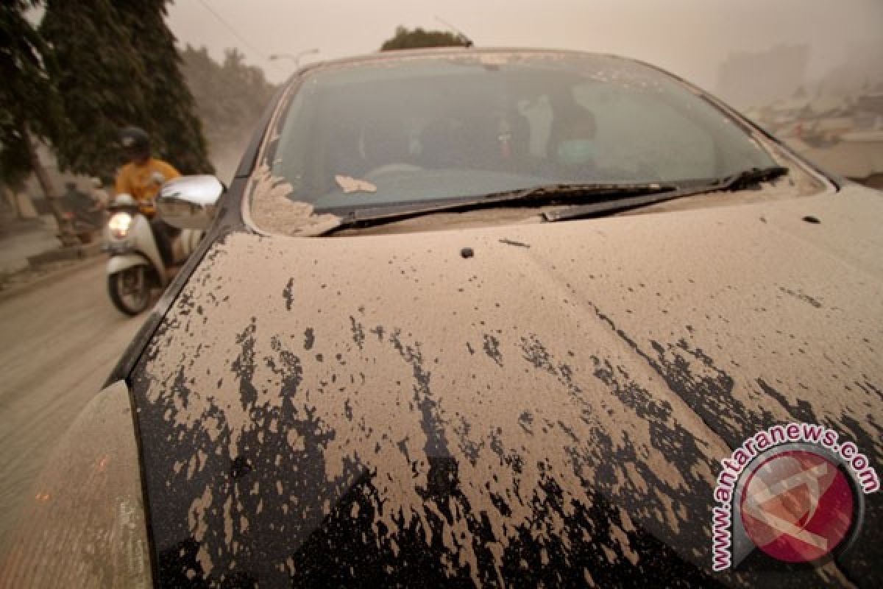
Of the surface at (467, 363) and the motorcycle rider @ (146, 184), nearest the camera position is the surface at (467, 363).
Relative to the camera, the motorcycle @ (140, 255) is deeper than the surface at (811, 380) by 279.3 cm.
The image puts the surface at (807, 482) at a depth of 79.4 cm.
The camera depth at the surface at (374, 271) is 114.8 cm.
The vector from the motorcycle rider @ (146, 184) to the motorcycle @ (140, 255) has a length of 71.3 cm.
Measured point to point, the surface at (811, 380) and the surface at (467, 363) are 61.6 cm apart.
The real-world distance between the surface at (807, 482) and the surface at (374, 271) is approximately 88.6 cm.
